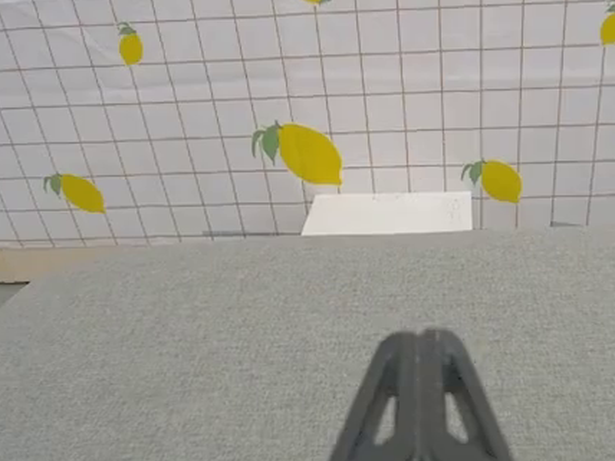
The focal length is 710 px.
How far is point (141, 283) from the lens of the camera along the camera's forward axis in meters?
0.47

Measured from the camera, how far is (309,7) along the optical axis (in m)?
0.88

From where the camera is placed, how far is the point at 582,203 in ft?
3.08

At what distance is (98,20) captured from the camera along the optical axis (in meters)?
0.93

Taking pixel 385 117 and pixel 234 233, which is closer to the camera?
pixel 385 117

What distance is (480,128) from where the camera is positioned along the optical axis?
0.92 meters

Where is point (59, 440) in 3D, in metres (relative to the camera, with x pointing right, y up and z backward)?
(-0.118, -0.100, -0.342)

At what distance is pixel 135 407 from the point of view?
1.150 feet

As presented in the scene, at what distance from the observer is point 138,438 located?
33.0 centimetres

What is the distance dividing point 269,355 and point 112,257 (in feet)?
0.65

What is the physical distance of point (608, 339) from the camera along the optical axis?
331 mm

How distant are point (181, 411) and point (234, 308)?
86mm

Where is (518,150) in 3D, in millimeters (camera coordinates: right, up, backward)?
(276, 107, -919)

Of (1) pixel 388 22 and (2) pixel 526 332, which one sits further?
(1) pixel 388 22

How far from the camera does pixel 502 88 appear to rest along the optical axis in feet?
2.90

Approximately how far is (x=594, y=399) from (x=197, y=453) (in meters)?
0.18

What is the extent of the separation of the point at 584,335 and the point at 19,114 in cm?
88.5

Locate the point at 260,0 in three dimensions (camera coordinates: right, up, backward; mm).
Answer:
(-53, 273, -885)

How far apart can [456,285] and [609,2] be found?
1.886 feet

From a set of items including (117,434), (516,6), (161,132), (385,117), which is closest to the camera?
(117,434)

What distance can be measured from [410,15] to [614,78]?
0.857 feet

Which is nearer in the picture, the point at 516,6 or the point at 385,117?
the point at 516,6

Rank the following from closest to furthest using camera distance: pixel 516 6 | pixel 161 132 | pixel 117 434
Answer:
1. pixel 117 434
2. pixel 516 6
3. pixel 161 132
